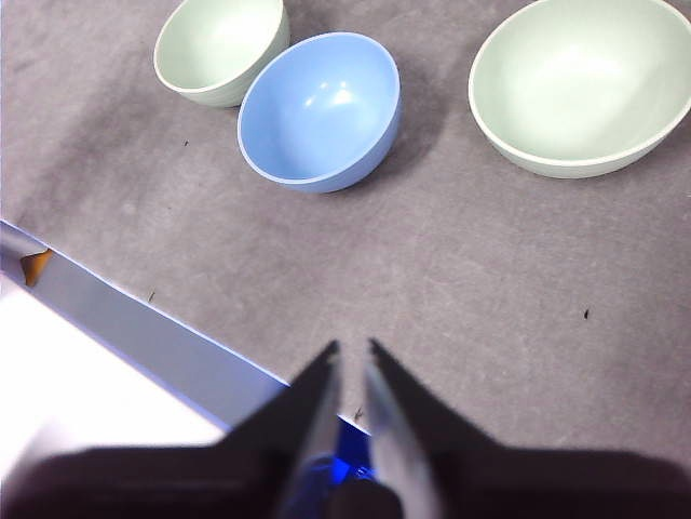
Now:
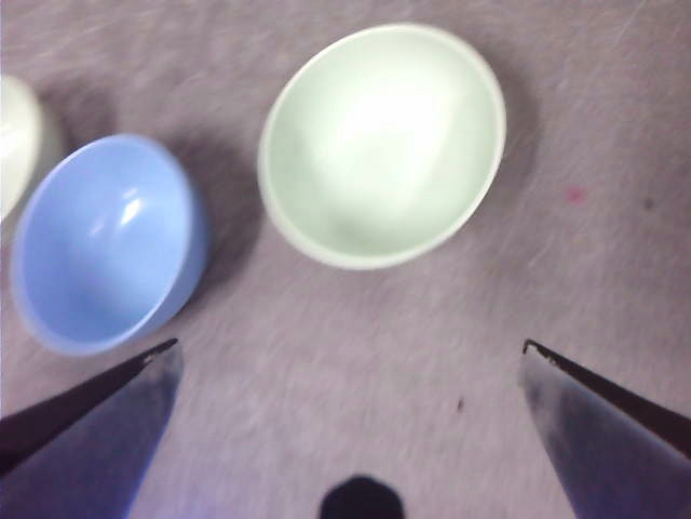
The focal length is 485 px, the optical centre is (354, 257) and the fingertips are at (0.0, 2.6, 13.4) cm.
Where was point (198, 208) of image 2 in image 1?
[402, 101]
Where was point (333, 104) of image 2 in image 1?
[535, 47]
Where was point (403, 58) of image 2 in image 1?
[612, 22]
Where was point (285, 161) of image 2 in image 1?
[486, 80]
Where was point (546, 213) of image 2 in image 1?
out of view
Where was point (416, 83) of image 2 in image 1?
[615, 47]
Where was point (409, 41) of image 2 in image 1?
[623, 7]
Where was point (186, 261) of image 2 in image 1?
[379, 141]
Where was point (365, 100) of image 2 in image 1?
[562, 52]
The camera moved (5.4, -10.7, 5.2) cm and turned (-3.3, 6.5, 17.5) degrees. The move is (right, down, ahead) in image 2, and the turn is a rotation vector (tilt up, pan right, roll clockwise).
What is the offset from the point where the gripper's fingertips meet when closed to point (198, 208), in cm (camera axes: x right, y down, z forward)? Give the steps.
Match in image 1: (402, 101)
Lens distortion: small
Without the rotation = (402, 101) rotated by (3.3, -6.5, -17.5) degrees = (294, 71)
Shift in y = 71 - 208 = -137 px
Pixels from centre = 71 - 257 = -186 px
Depth = (focal length * move down - pixels from centre * move ahead) / shift = (485 * (-10.7) - (-186) * 5.2) / (-137) = (-5189.5 - (-967.2)) / (-137) = -4222.3 / (-137) = 30.8 cm
Right of the camera = (x - centre x) * depth / focal length = (198 - 354) * 30.8 / 485 = -9.9 cm
Down from the camera = (y - centre y) * depth / focal length = (208 - 257) * 30.8 / 485 = -3.1 cm
From the fingertips = (right, down, depth) - fingertips = (-9.9, -3.1, 30.8) - (0.0, 2.6, 13.4) = (-9.9, -5.7, 17.4) cm
If I closed now, would that point be between the fingertips? no
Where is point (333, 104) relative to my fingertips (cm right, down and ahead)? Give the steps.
Match in image 1: (535, 47)
Lens distortion: small
Without the rotation = (535, 47) rotated by (3.3, -6.5, -17.5) degrees = (405, -17)
Shift in y = -17 - 104 = -121 px
Pixels from centre = -17 - 257 = -274 px
Depth = (focal length * move down - pixels from centre * move ahead) / shift = (485 * (-10.7) - (-274) * 5.2) / (-121) = (-5189.5 - (-1424.8)) / (-121) = -3764.7 / (-121) = 31.1 cm
Right of the camera = (x - centre x) * depth / focal length = (333 - 354) * 31.1 / 485 = -1.3 cm
Down from the camera = (y - centre y) * depth / focal length = (104 - 257) * 31.1 / 485 = -9.8 cm
From the fingertips = (right, down, depth) - fingertips = (-1.3, -9.8, 31.1) - (0.0, 2.6, 13.4) = (-1.3, -12.4, 17.7) cm
If I closed now, would that point be between the fingertips? no
